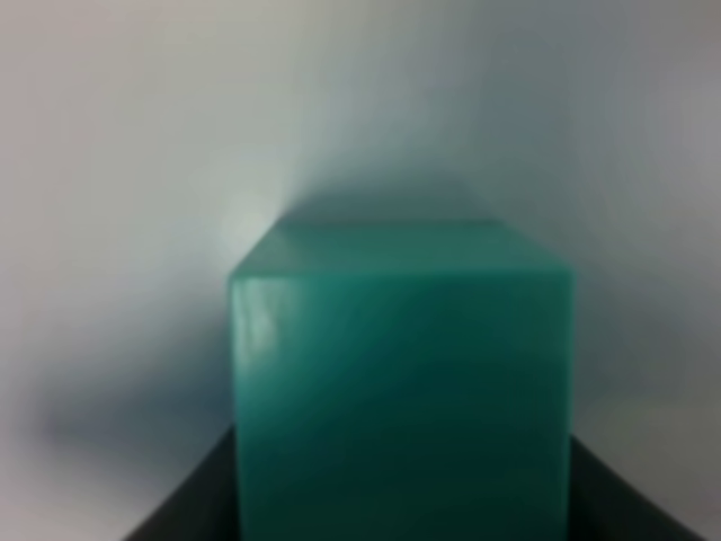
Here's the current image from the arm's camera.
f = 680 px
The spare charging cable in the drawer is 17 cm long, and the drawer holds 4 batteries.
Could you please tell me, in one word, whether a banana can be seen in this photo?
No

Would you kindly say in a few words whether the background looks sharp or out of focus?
Out of focus

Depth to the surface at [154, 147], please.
11.2 cm

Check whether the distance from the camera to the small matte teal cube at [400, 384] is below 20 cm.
Yes

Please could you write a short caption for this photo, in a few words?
Close-up of a teal cube

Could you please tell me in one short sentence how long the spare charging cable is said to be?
The spare charging cable is 17 cm long.

